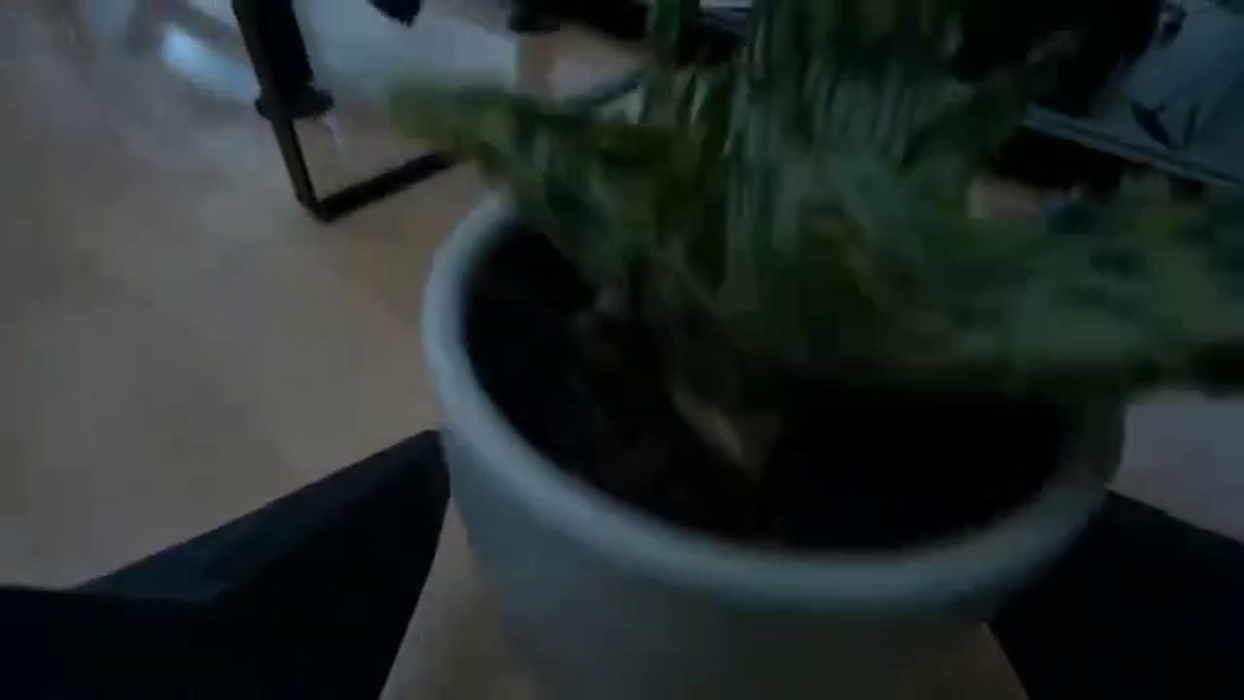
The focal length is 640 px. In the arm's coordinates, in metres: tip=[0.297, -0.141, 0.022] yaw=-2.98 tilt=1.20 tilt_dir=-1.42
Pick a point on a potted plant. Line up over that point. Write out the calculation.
Potted plant: at (792, 370)
Going straight down, the gripper lands at: (686, 458)
Gap right in the image ≈ 0.007 m
Gap up in the image ≈ -0.021 m (as if seen from straight overhead; perspective puts the point's pixel above the landing spot)
Image right, in the arm's axes = (cos(yaw), sin(yaw)) = (cos(-2.98), sin(-2.98)) = (-0.987, -0.161)
Image up, in the arm's axes = (-sin(yaw), cos(yaw)) = (0.161, -0.987)
Move = gap right × image right + gap up × image up = 0.007 × (-0.987, -0.161) + (-0.021) × (0.161, -0.987) = (-0.010, 0.020) m
Goal = tip + move = (0.297, -0.141) + (-0.010, 0.020) = (0.287, -0.121) m
Length of the move = √((-0.010)² + 0.020²) = 0.022 m
Lined up to begin with (within 0.02 m)? 0.022 ≥ 0.02, so no
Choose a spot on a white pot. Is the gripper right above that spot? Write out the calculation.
White pot: at (657, 613)
Going straight down, the gripper lands at: (686, 458)
Gap right in the image ≈ -0.008 m
Gap up in the image ≈ -0.040 m
Image right, in the arm's axes = (cos(yaw), sin(yaw)) = (cos(-2.98), sin(-2.98)) = (-0.987, -0.161)
Image up, in the arm's axes = (-sin(yaw), cos(yaw)) = (0.161, -0.987)
Move = gap right × image right + gap up × image up = -0.008 × (-0.987, -0.161) + (-0.040) × (0.161, -0.987) = (0.001, 0.041) m
Goal = tip + move = (0.297, -0.141) + (0.001, 0.041) = (0.298, -0.100) m
Length of the move = √(0.001² + 0.041²) = 0.041 m
Lined up (within 0.02 m)? 0.041 ≥ 0.02, so no
